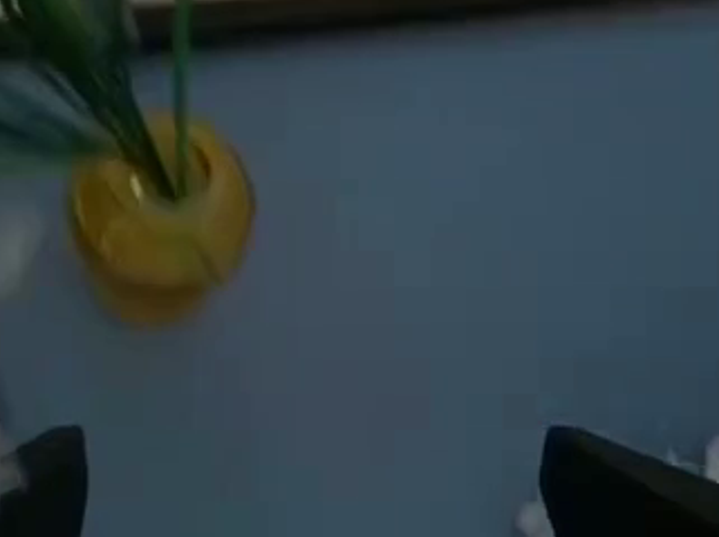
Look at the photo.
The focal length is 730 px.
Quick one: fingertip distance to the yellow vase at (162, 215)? 164 millimetres
